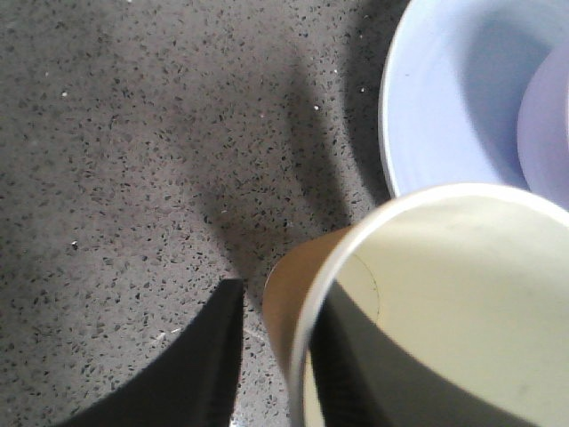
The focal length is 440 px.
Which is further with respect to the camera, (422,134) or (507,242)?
(422,134)

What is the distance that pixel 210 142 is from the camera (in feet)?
0.679

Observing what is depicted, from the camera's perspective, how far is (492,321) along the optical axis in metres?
0.141

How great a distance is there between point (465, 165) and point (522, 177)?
3.8 cm

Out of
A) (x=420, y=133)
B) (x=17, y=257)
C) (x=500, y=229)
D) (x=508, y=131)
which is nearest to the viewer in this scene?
(x=500, y=229)

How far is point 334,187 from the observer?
0.221 m

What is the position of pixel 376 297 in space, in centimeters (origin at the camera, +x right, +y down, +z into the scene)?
(4.8, 4.8, 20.5)

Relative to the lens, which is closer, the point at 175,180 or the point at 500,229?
the point at 500,229

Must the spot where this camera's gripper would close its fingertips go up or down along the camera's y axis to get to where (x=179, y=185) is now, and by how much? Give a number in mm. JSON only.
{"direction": "up", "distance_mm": 34}

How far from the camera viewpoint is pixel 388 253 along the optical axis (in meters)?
0.174

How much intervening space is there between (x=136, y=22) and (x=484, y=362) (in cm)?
19.6

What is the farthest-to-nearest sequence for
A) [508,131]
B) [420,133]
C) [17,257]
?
[508,131] → [420,133] → [17,257]

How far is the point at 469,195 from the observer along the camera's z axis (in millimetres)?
105

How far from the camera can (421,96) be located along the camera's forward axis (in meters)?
0.216

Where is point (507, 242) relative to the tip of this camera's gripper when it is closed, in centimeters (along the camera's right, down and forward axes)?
(6.4, -1.7, 0.1)

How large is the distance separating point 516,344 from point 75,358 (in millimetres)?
169

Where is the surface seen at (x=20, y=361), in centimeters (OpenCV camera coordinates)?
(-10.5, 6.9, 18.2)

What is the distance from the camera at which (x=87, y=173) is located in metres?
0.193

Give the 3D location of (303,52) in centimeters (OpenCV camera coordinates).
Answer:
(1.5, -7.1, 22.0)

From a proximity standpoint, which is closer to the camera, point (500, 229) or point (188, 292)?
point (500, 229)

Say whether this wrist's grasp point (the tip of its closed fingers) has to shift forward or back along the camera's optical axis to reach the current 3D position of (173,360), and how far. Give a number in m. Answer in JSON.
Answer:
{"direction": "back", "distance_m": 0.042}

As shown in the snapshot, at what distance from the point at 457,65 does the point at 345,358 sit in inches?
7.65

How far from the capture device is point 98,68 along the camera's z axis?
0.197 metres

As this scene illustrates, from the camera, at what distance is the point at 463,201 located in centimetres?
10.9

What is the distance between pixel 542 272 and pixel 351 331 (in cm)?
6.6

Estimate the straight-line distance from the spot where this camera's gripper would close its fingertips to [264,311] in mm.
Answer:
85

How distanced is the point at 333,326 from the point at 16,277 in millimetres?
150
